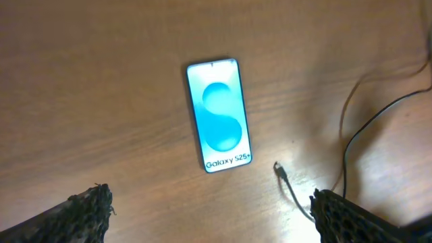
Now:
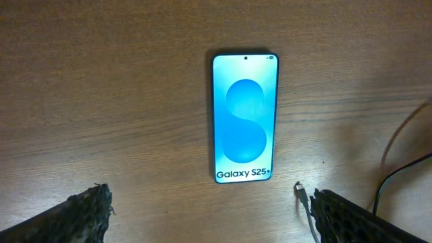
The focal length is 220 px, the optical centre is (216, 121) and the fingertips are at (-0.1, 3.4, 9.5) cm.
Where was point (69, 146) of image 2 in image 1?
[76, 160]
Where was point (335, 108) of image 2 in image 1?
[291, 95]
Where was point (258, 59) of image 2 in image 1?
[221, 65]
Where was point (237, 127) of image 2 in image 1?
[216, 121]
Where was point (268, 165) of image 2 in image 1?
[248, 150]
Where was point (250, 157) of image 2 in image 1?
[231, 145]
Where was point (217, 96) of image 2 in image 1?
[195, 98]
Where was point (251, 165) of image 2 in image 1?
[233, 152]
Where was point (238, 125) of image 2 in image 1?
[216, 120]
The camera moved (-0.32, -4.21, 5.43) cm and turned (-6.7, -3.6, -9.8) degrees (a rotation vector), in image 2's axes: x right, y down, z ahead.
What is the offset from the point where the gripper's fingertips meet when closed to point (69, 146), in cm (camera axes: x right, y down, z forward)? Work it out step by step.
Same point in image 1: (76, 160)
Lens distortion: small
Without the rotation = (76, 160) rotated by (6.7, 3.6, 9.8) degrees = (93, 111)
Parallax in y = 111 - 146 = -35 px
Pixels from centre = 111 - 121 = -10 px
Depth = (focal length * move down - pixels from centre * move ahead) / parallax = (220 * (-4.21) - (-10) * 5.43) / (-35) = (-926.2 - (-54.3)) / (-35) = -871.9 / (-35) = 24.9 cm
Right of the camera ≈ -16.8 cm
Down from the camera ≈ 2.8 cm
From the fingertips = (right, down, depth) - fingertips = (-16.8, 2.8, 24.9) - (-0.1, 3.4, 9.5) = (-16.7, -0.6, 15.4) cm
If I closed now, would that point be between the fingertips? no
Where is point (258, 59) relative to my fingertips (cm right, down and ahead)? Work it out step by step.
Same point in image 1: (221, 65)
Lens distortion: small
Without the rotation = (221, 65) rotated by (6.7, 3.6, 9.8) degrees = (247, 39)
Parallax in y = 39 - 59 = -20 px
Pixels from centre = 39 - 121 = -82 px
Depth = (focal length * move down - pixels from centre * move ahead) / parallax = (220 * (-4.21) - (-82) * 5.43) / (-20) = (-926.2 - (-445.26)) / (-20) = -480.94 / (-20) = 24.0 cm
Right of the camera = (x - centre x) * depth / focal length = (258 - 216) * 24.0 / 220 = 4.6 cm
Down from the camera = (y - centre y) * depth / focal length = (59 - 121) * 24.0 / 220 = -6.8 cm
From the fingertips = (right, down, depth) - fingertips = (4.6, -6.8, 24.0) - (-0.1, 3.4, 9.5) = (4.7, -10.2, 14.5) cm
If I closed now, would that point be between the fingertips? no
